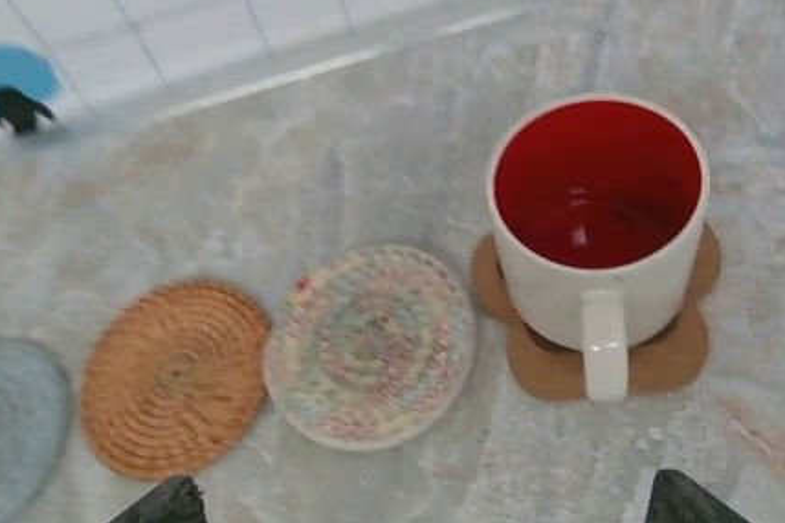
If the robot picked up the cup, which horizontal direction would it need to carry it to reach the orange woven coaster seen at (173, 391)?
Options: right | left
left
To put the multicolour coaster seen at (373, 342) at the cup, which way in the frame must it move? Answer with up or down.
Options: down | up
up
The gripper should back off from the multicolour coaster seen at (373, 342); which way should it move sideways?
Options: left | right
right
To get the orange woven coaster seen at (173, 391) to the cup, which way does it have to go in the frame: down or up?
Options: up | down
up
